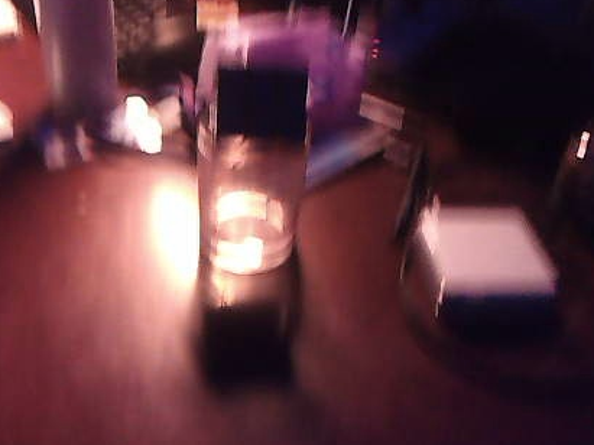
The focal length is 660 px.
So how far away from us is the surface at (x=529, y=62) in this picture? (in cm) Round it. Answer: 77 cm
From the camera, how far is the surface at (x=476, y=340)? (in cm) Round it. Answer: 44 cm
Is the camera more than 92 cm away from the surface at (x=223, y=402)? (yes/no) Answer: no
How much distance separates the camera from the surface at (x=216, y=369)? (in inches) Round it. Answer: 16 in
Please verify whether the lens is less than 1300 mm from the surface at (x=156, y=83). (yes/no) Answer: yes
